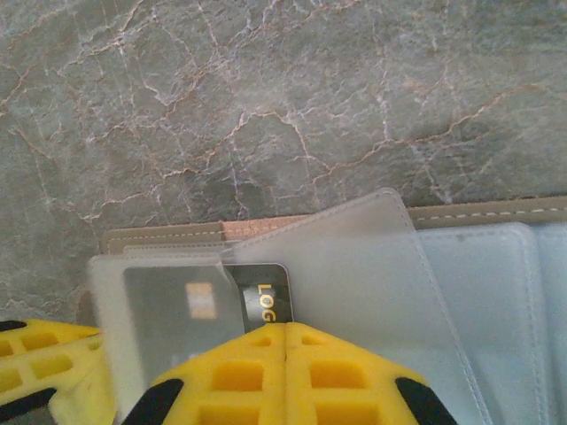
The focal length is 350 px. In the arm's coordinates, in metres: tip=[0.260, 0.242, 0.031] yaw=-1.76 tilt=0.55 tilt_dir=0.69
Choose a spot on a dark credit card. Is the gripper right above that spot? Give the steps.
Dark credit card: pixel (262, 283)
Going straight down, the gripper lands at: (299, 328)
Error right in the picture ≈ -0.011 m
Error up in the picture ≈ 0.012 m
Picture right, in the arm's axes = (cos(yaw), sin(yaw)) = (cos(-1.76), sin(-1.76)) = (-0.188, -0.982)
Picture up, in the arm's axes = (-sin(yaw), cos(yaw)) = (0.982, -0.188)
Move = error right · picture right + error up · picture up = -0.011 · (-0.188, -0.982) + 0.012 · (0.982, -0.188) = (0.014, 0.009) m
Target = tip + move = (0.260, 0.242) + (0.014, 0.009) = (0.274, 0.251) m
Length of the move = √(0.014² + 0.009²) = 0.017 m
Lined up (within 0.02 m)? 0.017 < 0.02, so yes
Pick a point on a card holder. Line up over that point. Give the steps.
Card holder: pixel (485, 266)
Going straight down, the gripper lands at: (299, 328)
Error right in the picture ≈ 0.045 m
Error up in the picture ≈ 0.023 m
Picture right, in the arm's axes = (cos(yaw), sin(yaw)) = (cos(-1.76), sin(-1.76)) = (-0.188, -0.982)
Picture up, in the arm's axes = (-sin(yaw), cos(yaw)) = (0.982, -0.188)
Move = error right · picture right + error up · picture up = 0.045 · (-0.188, -0.982) + 0.023 · (0.982, -0.188) = (0.014, -0.049) m
Target = tip + move = (0.260, 0.242) + (0.014, -0.049) = (0.274, 0.193) m
Length of the move = √(0.014² + (-0.049)²) = 0.051 m
Lined up already (within 0.02 m)? 0.051 ≥ 0.02, so no
